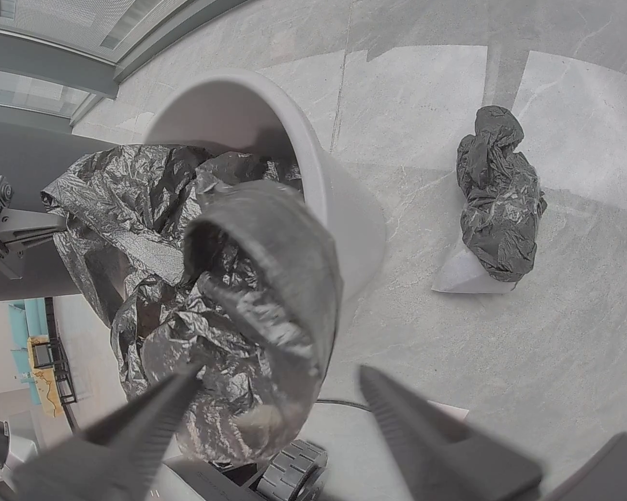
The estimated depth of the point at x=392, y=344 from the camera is 31.9 cm.
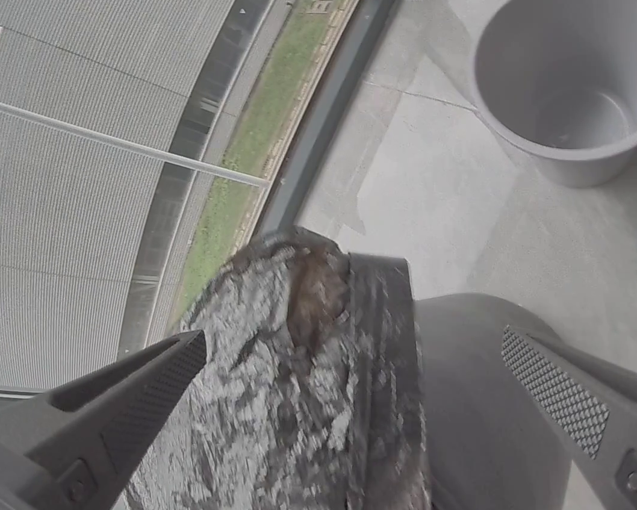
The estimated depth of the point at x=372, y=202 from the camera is 66.5 cm.
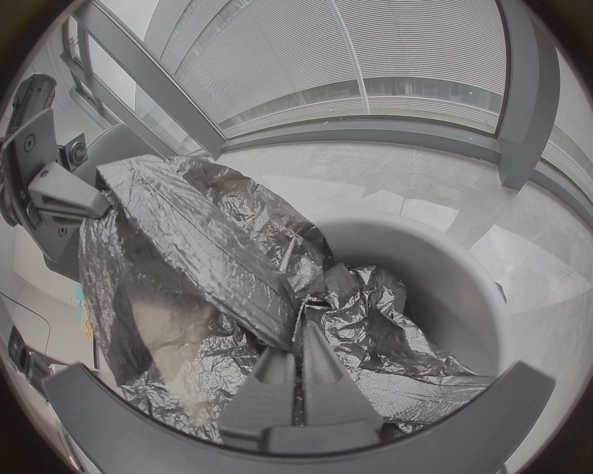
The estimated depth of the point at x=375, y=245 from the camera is 11.6 cm.
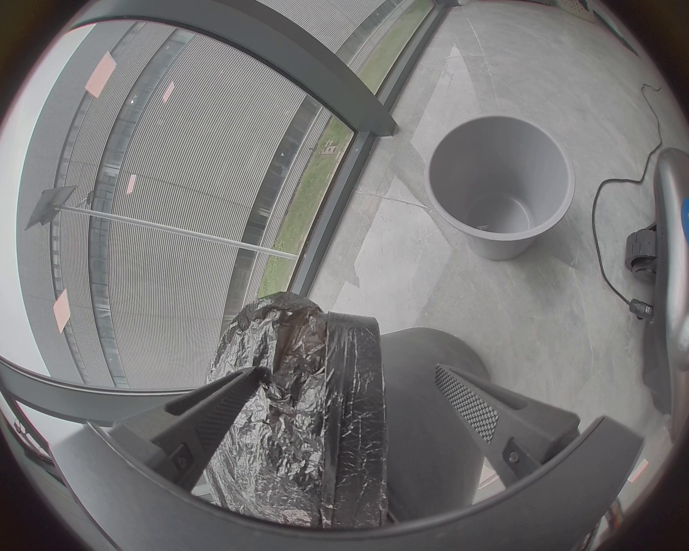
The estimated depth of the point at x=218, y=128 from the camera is 38.6 cm.
